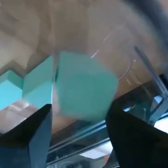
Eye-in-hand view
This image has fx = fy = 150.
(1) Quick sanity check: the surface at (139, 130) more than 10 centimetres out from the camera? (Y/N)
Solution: N
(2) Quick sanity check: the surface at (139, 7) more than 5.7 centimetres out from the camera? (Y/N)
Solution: Y
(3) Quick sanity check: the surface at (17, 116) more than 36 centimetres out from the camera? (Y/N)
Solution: N
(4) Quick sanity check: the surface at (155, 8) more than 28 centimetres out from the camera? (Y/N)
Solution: N
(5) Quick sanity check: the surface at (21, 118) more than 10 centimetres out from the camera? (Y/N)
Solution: Y
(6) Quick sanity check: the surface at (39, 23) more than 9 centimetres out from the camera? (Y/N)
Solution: Y
